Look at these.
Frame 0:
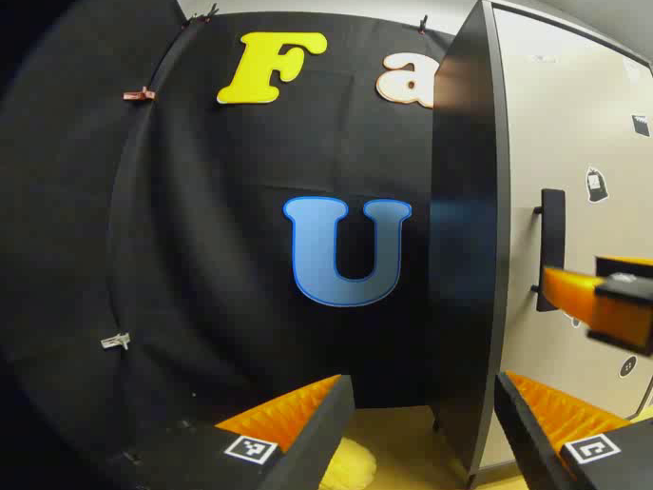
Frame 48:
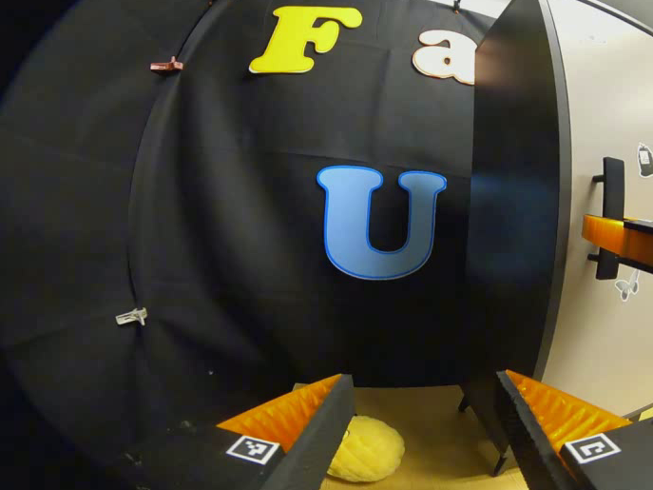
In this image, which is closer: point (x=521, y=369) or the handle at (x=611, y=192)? The handle at (x=611, y=192) is nearer the lens.
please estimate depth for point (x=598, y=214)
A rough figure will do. That's 24 cm.
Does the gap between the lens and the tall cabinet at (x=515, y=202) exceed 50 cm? no
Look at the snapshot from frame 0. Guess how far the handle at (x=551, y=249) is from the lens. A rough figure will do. I'd estimate 27 cm.
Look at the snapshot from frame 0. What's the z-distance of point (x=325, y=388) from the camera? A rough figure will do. That's 14 cm.
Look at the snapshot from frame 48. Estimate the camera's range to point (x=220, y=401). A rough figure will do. 84 cm from the camera.
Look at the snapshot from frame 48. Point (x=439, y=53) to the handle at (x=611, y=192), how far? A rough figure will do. Around 79 cm.
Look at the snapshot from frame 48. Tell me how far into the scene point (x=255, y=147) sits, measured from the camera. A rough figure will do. Estimated at 74 cm.
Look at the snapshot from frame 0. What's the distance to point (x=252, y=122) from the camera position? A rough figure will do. About 77 cm.
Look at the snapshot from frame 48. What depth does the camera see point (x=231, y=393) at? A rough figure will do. Somewhere near 84 cm.
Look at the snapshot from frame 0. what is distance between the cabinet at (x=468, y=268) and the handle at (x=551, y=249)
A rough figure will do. About 13 cm.
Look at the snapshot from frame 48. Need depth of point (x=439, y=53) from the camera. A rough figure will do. Estimated at 71 cm.
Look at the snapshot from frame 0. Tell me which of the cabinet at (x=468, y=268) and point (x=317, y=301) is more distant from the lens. Point (x=317, y=301) sits farther back.
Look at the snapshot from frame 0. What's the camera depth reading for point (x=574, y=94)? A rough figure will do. Point (x=574, y=94) sits about 28 cm away.
